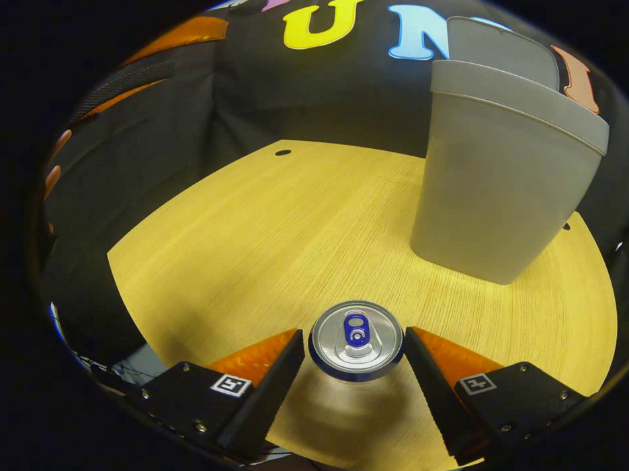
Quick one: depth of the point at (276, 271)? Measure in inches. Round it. 11 inches
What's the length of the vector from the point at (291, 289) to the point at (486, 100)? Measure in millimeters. 305 millimeters
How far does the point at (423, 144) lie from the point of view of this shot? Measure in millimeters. 490 millimeters
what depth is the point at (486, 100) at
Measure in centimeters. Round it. 9 centimeters
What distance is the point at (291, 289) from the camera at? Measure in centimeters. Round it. 26 centimeters
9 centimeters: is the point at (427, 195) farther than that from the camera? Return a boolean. true
